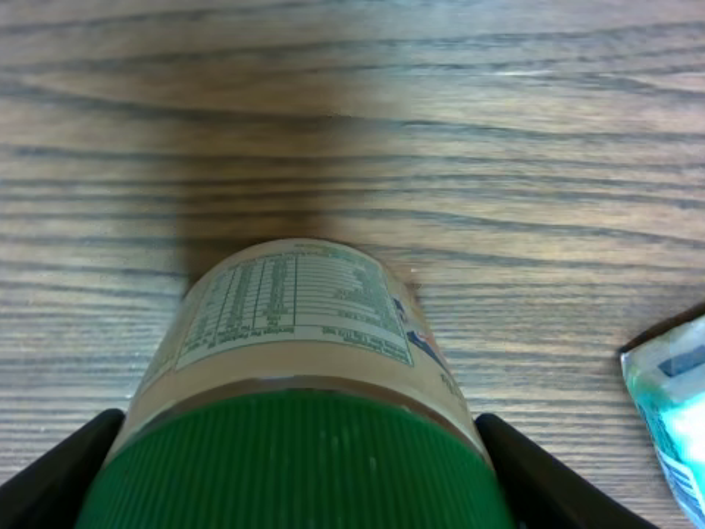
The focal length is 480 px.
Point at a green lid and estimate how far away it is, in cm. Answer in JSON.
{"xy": [298, 457], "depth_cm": 5.9}
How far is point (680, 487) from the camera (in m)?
0.140
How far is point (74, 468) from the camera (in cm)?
7.2
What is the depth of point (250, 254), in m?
0.116
